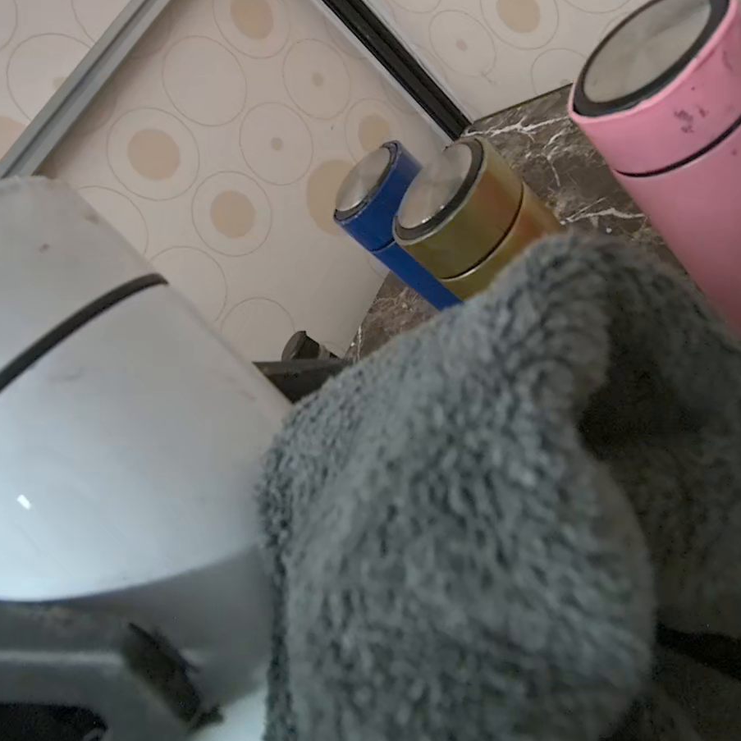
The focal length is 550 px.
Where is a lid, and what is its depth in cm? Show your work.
Location: (363, 179)
Edges: (335, 215), (392, 145)
Span in the image = √((392 - 335)² + (215 - 145)²) = 90 px
Actual span ≈ 5.5 cm
Depth = focal length × actual span / span in the image = 550 × 5.5 / 90 = 33.6 cm
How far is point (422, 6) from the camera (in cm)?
74.5
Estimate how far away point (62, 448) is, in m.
0.082
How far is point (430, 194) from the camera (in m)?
0.265
